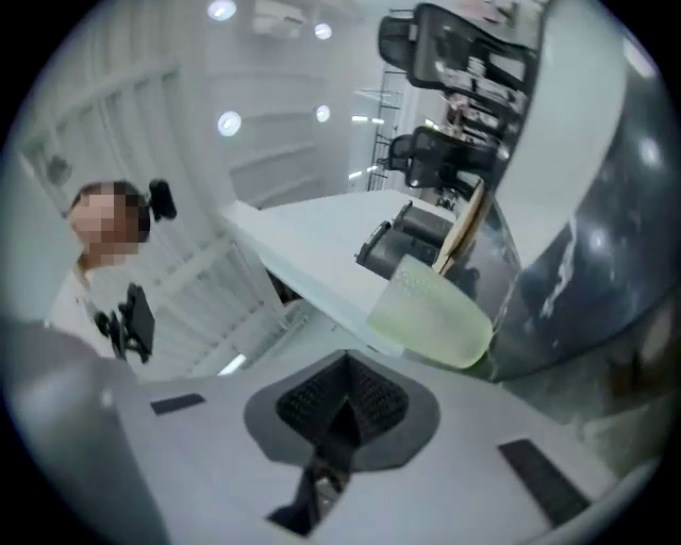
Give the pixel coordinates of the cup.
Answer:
(432, 316)

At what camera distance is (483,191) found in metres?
0.295
